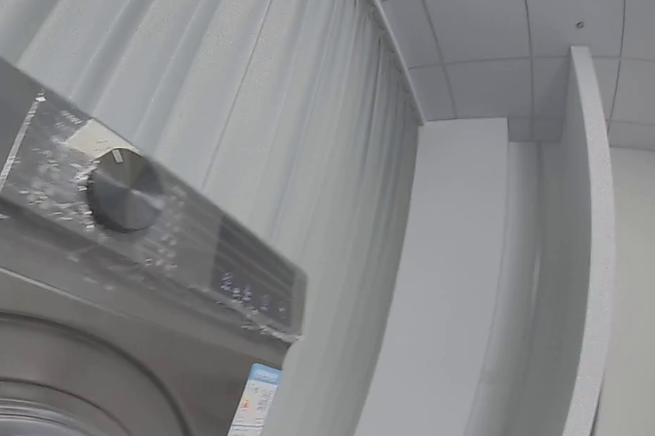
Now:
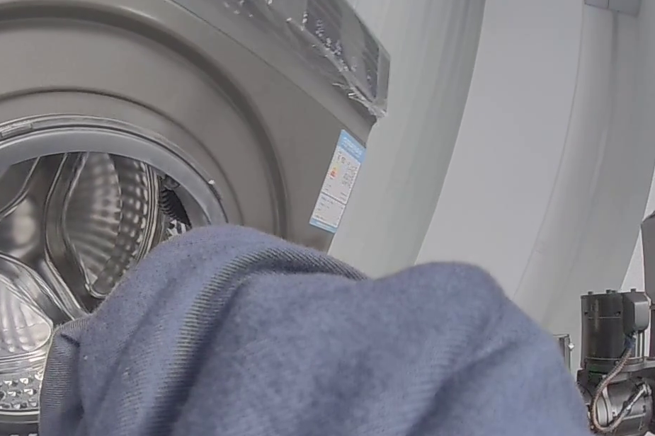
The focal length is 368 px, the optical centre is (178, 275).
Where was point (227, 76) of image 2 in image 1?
[126, 349]
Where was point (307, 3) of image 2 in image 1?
[214, 259]
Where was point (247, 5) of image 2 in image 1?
[147, 280]
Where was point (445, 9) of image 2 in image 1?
[378, 170]
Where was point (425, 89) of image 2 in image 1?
[361, 248]
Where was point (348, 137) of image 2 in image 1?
[261, 368]
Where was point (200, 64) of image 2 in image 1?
[98, 343]
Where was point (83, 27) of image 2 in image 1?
out of view
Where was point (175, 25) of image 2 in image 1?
[71, 314]
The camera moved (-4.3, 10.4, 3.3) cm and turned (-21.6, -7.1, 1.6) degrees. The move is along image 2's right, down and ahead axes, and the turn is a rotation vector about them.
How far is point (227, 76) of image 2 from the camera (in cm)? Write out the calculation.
In image 1: (126, 349)
Lens distortion: too large to triangulate
Depth ≈ 26.5 cm
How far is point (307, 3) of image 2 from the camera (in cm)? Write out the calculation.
In image 1: (214, 259)
Lens distortion: too large to triangulate
Depth ≈ 27.1 cm
